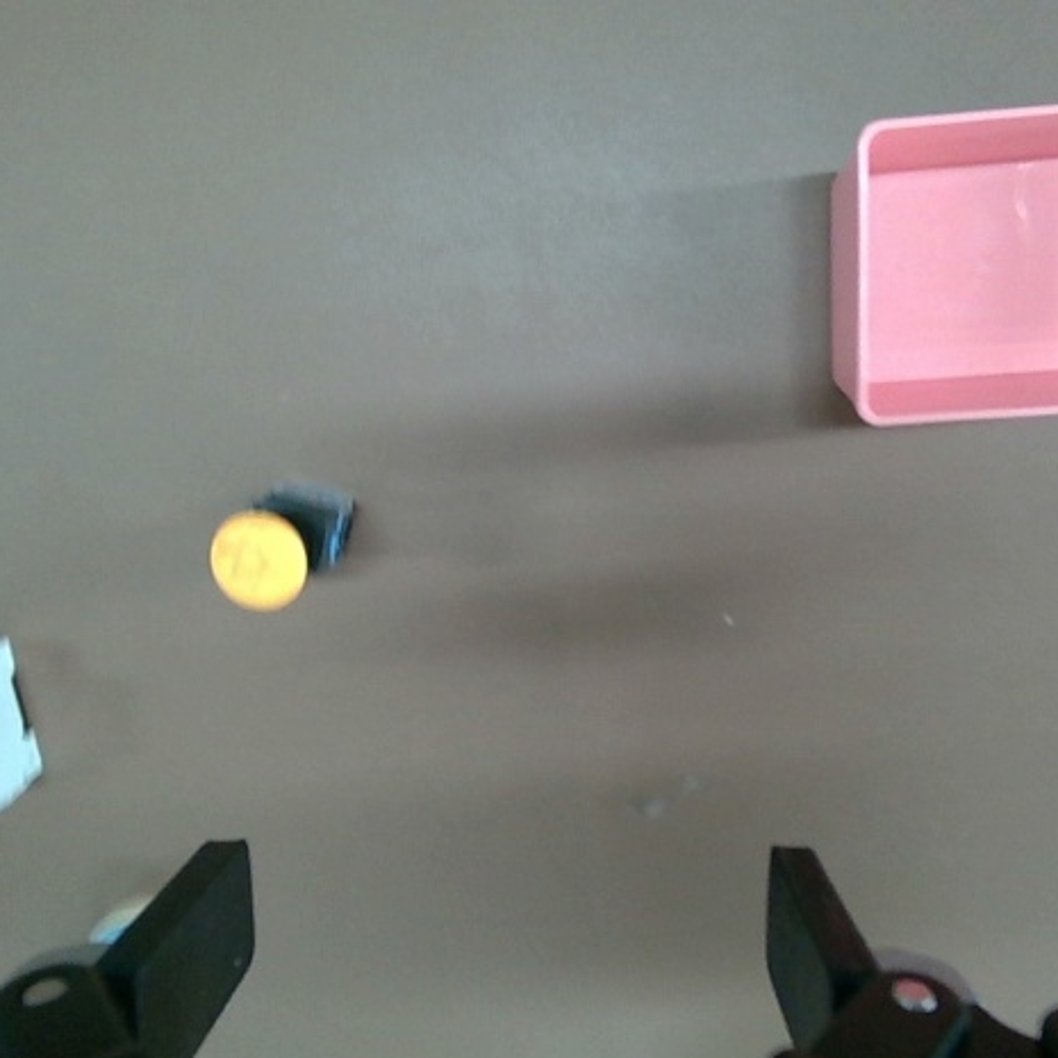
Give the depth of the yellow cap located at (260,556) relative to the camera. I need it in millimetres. Close to 352 mm.
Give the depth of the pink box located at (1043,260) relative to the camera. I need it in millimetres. Close to 386 mm.
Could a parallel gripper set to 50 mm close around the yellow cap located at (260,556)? Yes.
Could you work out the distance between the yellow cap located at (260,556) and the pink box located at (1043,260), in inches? Roughly 14 in.
